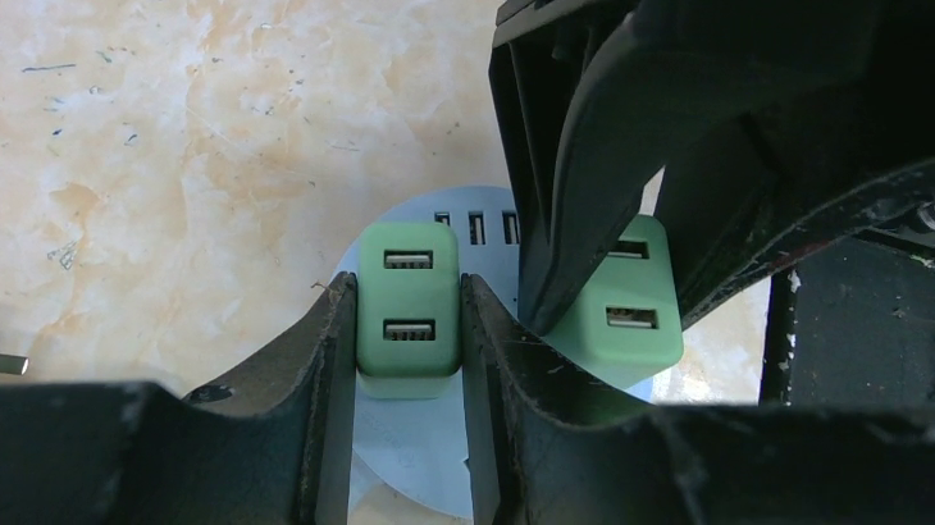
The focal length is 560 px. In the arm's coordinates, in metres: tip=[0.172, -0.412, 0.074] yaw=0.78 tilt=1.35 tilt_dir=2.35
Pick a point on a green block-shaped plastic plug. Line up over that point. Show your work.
Green block-shaped plastic plug: at (407, 265)
Going straight down, the gripper lands at: (411, 289)
Offset right in the image ≈ 0.000 m
Offset up in the image ≈ 0.001 m
Image right, in the arm's axes = (cos(yaw), sin(yaw)) = (cos(0.78), sin(0.78)) = (0.711, 0.703)
Image up, in the arm's axes = (-sin(yaw), cos(yaw)) = (-0.703, 0.711)
Move = offset right · image right + offset up · image up = 0.000 · (0.711, 0.703) + 0.001 · (-0.703, 0.711) = (-0.001, 0.001) m
Goal = tip + move = (0.172, -0.412) + (-0.001, 0.001) = (0.171, -0.411) m
Length of the move = √((-0.001)² + 0.001²) = 0.001 m
Already lined up (within 0.02 m)? 0.001 < 0.02, so yes
